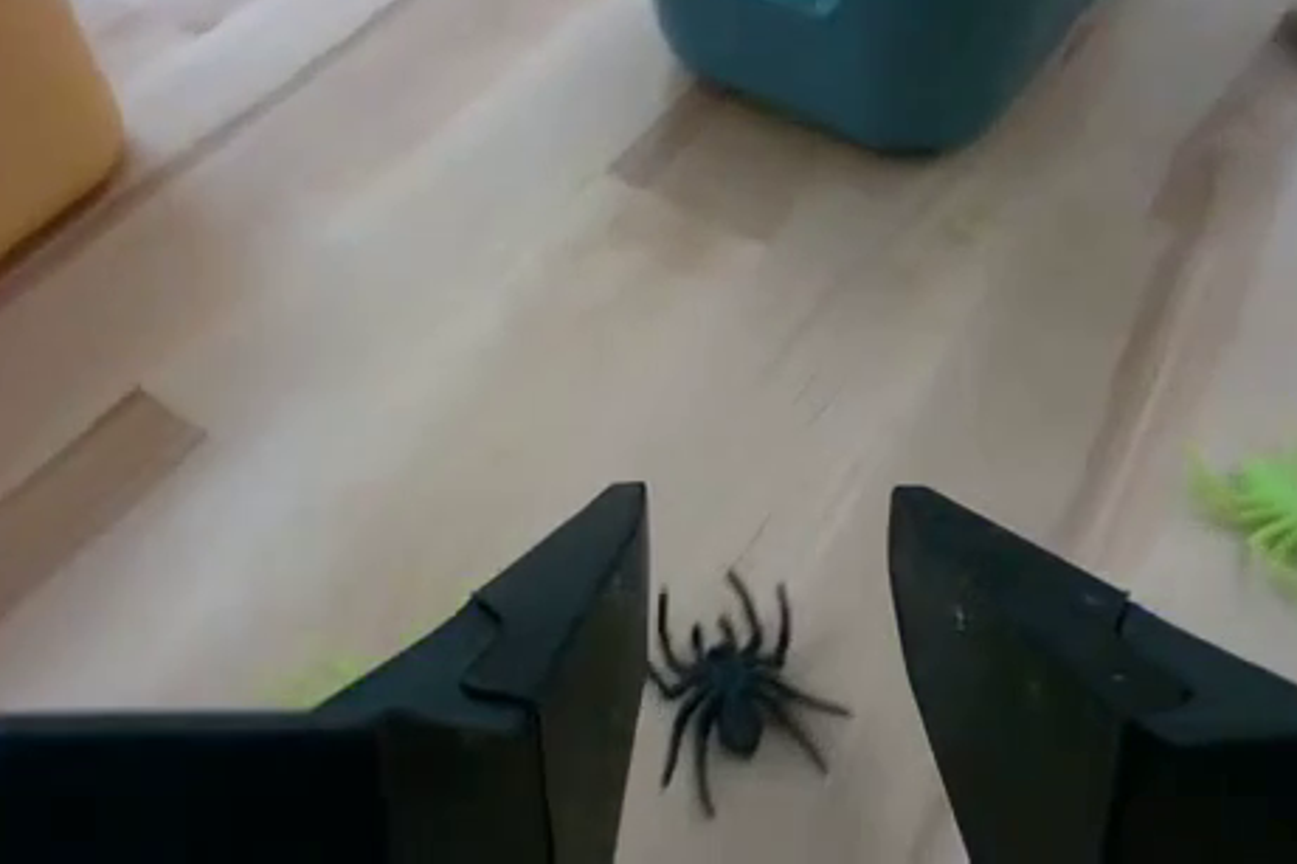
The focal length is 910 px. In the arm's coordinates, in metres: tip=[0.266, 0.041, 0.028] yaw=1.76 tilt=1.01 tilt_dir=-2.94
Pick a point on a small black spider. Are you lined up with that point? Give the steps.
Small black spider: at (730, 690)
Going straight down, the gripper lands at: (760, 646)
Error right in the image ≈ -0.005 m
Error up in the image ≈ -0.007 m
Image right, in the arm's axes = (cos(yaw), sin(yaw)) = (cos(1.76), sin(1.76)) = (-0.188, 0.982)
Image up, in the arm's axes = (-sin(yaw), cos(yaw)) = (-0.982, -0.188)
Move = error right × image right + error up × image up = -0.005 × (-0.188, 0.982) + (-0.007) × (-0.982, -0.188) = (0.008, -0.004) m
New position = tip + move = (0.266, 0.041) + (0.008, -0.004) = (0.274, 0.037) m
Length of the move = √(0.008² + (-0.004)²) = 0.009 m
Lined up (within 0.02 m)? 0.009 < 0.02, so yes
